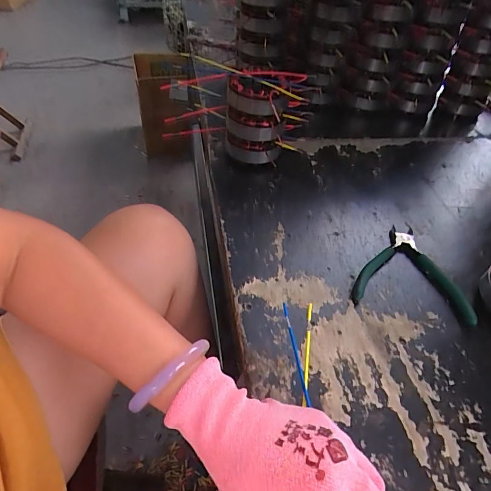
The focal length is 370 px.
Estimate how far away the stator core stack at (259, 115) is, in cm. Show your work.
Endpoints: (252, 77), (252, 164)
Actual span: about 13.3 cm
Span in pixels = 164 - 77 = 87 px
Depth = focal length * actual span / span in pixels = 370 * 13.3 / 87 = 56.6 cm
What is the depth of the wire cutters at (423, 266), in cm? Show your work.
Endpoints: (350, 295), (477, 318)
Actual span: about 16.0 cm
Span in pixels = sqrt((477 - 350)^2 + (318 - 295)^2) = 129 px
Depth = focal length * actual span / span in pixels = 370 * 16.0 / 129 = 45.9 cm
